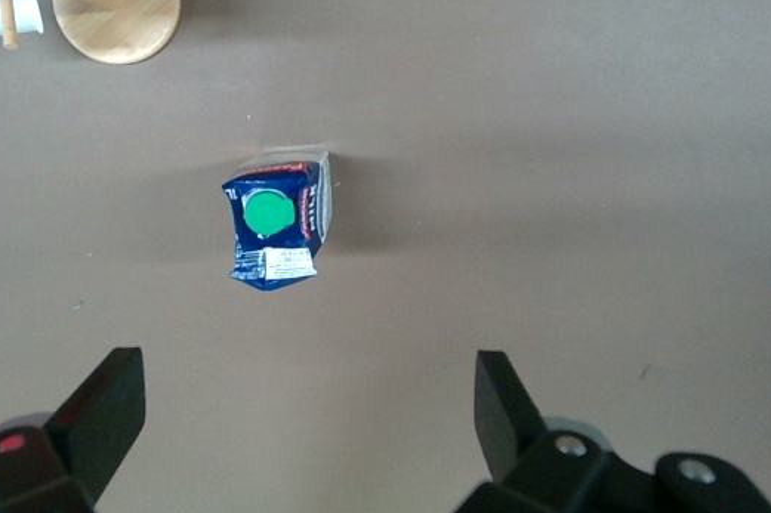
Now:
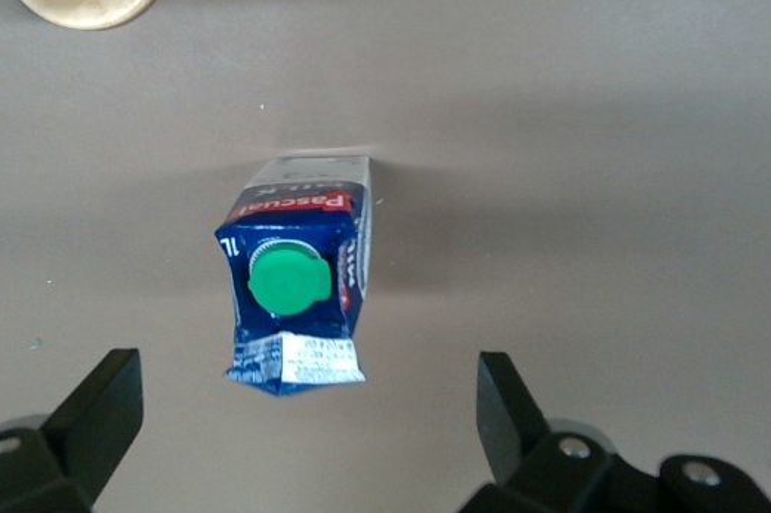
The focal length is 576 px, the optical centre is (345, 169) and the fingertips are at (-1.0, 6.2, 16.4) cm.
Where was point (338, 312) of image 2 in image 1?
[300, 233]
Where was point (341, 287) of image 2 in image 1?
[302, 219]
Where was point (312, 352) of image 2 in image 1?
[285, 258]
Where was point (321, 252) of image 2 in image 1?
[288, 195]
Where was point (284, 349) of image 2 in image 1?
[267, 259]
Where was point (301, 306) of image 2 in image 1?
[276, 229]
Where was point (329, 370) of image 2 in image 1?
[295, 268]
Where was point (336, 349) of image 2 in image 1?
[299, 255]
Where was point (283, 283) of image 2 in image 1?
[265, 215]
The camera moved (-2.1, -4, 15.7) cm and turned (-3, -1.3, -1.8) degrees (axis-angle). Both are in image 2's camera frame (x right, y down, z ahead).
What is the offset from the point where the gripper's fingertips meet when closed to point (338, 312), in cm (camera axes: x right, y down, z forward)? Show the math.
In image 1: (300, 233)
Lens distortion: small
Corrected for the turn = (300, 233) rotated by (3, 1.3, 1.8) degrees = (312, 201)
Parallax in y = 201 - 312 = -111 px
Pixels from centre = 201 - 169 = 32 px
Depth = (focal length × move down - pixels from centre × move ahead) / parallax = (576 × (-4) - 32 × 15.7) / (-111) = (-2304 - 502.4) / (-111) = -2806.4 / (-111) = 25.3 cm
Right of the camera = (x - centre x) × depth / focal length = (338 - 345) × 25.3 / 576 = -0.3 cm
Down from the camera = (y - centre y) × depth / focal length = (312 - 169) × 25.3 / 576 = 6.3 cm
From the fingertips = (right, down, depth) - fingertips = (-0.3, 6.3, 25.3) - (-1.0, 6.2, 16.4) = (0.7, 0.1, 8.9) cm
Between the fingers? no
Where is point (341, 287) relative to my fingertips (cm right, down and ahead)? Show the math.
In image 1: (302, 219)
Lens distortion: small
Corrected for the turn = (302, 219) rotated by (3, 1.3, 1.8) degrees = (314, 188)
Parallax in y = 188 - 287 = -99 px
Pixels from centre = 188 - 169 = 19 px
Depth = (focal length × move down - pixels from centre × move ahead) / parallax = (576 × (-4) - 19 × 15.7) / (-99) = (-2304 - 298.3) / (-99) = -2602.3 / (-99) = 26.3 cm
Right of the camera = (x - centre x) × depth / focal length = (341 - 345) × 26.3 / 576 = -0.2 cm
Down from the camera = (y - centre y) × depth / focal length = (287 - 169) × 26.3 / 576 = 5.4 cm
From the fingertips = (right, down, depth) - fingertips = (-0.2, 5.4, 26.3) - (-1.0, 6.2, 16.4) = (0.8, -0.8, 9.9) cm
Between the fingers? no
